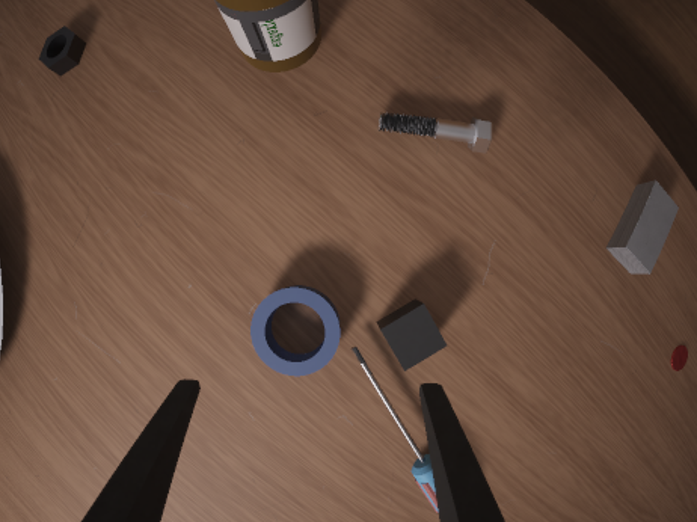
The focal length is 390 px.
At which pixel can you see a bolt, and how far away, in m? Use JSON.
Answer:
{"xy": [441, 128], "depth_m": 0.206}

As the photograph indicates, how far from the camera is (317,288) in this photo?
0.722ft

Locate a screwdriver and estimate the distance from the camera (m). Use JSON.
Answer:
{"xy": [423, 462], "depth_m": 0.208}

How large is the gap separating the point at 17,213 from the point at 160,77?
15.1 centimetres

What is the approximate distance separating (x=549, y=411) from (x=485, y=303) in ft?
0.292

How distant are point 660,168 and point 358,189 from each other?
0.228 meters

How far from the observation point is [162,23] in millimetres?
220

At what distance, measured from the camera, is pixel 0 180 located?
0.718ft

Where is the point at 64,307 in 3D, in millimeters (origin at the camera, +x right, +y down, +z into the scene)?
(-195, 31, 219)

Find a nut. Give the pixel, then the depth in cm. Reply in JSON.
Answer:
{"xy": [68, 55], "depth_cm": 20.5}

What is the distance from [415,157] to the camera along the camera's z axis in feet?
0.724

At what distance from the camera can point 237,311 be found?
0.721 feet

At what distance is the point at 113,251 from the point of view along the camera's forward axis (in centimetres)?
21.9

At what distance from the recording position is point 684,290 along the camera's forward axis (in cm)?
22.2

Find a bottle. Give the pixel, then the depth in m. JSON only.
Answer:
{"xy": [270, 17], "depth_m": 0.161}

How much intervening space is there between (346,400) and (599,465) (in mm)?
199

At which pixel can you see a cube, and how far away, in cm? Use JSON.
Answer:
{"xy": [412, 334], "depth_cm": 19.5}

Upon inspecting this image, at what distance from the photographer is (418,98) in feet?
0.724

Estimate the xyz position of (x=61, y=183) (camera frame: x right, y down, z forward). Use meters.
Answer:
(-0.200, -0.055, 0.219)

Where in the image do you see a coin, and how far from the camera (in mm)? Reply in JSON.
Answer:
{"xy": [679, 358], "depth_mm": 219}
